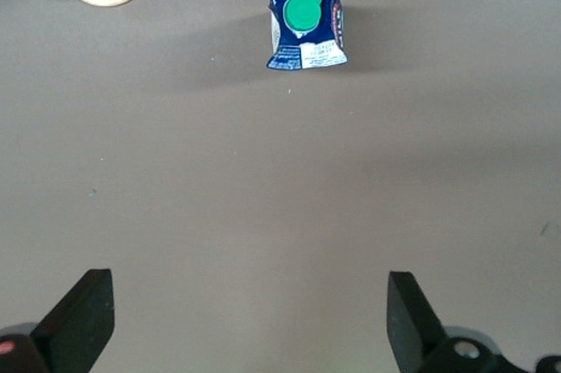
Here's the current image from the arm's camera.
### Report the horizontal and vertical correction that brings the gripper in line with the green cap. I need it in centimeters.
3.1 cm right, 14.1 cm up

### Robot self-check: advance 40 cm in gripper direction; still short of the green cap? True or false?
false

